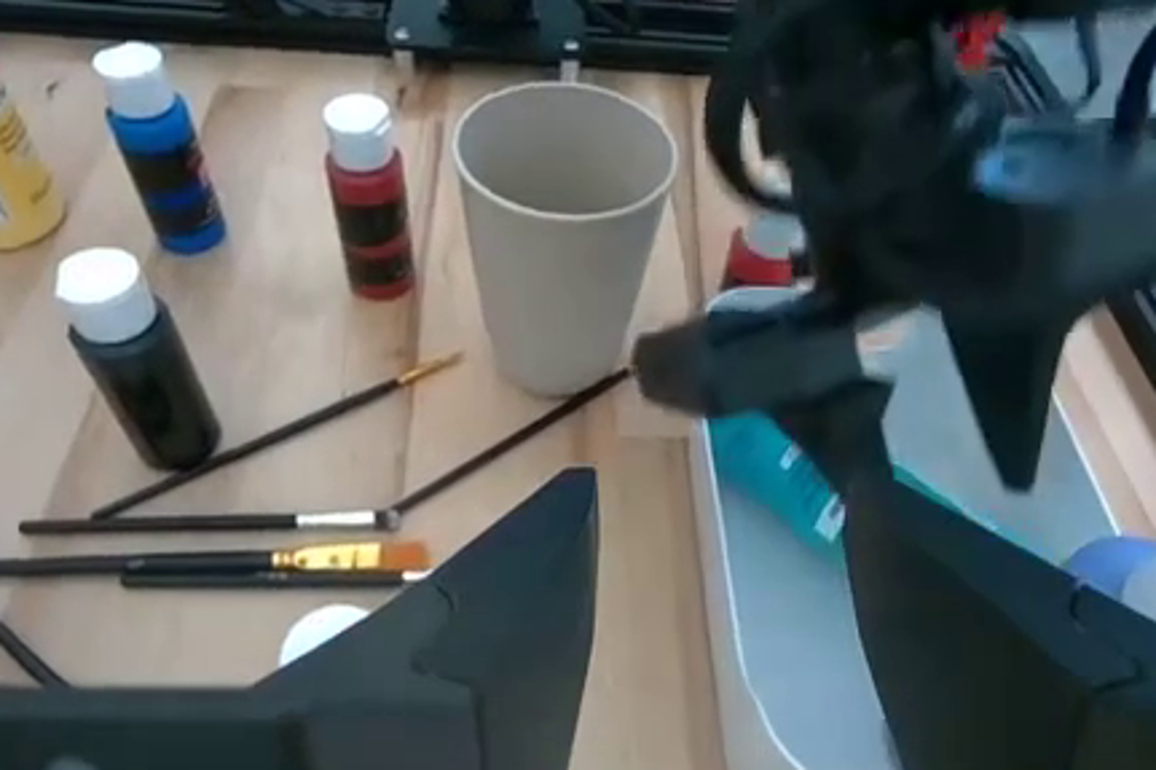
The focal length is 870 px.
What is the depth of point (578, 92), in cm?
36.0
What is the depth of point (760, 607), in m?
0.36
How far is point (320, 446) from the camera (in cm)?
37.8
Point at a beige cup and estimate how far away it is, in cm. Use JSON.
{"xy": [564, 154], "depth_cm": 37.2}
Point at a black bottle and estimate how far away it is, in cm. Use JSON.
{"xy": [122, 331], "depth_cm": 30.2}
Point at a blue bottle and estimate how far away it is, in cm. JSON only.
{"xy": [154, 130], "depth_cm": 38.7}
